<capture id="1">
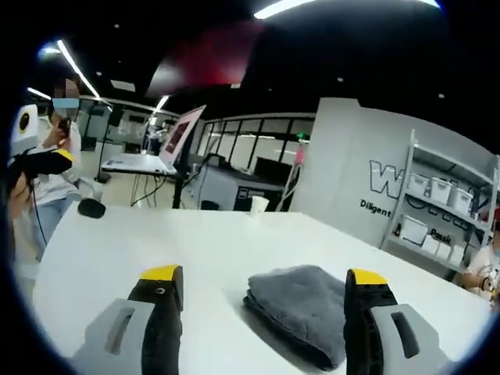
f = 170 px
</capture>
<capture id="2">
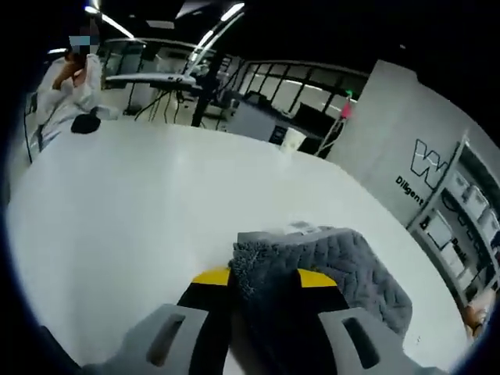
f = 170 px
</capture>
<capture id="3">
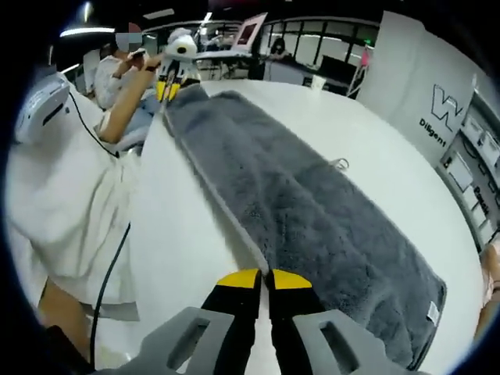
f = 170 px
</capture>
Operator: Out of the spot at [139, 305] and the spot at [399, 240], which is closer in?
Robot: spot at [139, 305]
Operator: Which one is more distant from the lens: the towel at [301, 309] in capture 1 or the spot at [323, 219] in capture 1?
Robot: spot at [323, 219] in capture 1
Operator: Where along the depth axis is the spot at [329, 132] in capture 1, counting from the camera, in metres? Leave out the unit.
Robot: 2.47
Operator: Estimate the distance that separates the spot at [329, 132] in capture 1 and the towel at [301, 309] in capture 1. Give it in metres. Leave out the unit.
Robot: 2.81
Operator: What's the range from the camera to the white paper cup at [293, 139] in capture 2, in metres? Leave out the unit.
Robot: 0.52
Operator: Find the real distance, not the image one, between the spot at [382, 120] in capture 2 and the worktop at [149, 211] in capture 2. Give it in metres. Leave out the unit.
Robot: 2.64
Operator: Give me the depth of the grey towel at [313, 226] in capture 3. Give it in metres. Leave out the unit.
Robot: 0.18
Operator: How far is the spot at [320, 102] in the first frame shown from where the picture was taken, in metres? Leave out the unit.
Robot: 2.61
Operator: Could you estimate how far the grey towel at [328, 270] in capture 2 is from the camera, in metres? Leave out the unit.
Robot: 0.12
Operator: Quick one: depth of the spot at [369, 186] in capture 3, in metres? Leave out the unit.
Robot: 0.26
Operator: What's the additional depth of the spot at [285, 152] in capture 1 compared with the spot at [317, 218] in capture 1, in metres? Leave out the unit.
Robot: 1.40
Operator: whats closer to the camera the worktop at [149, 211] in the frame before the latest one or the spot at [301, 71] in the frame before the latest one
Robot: worktop at [149, 211] in the frame before the latest one
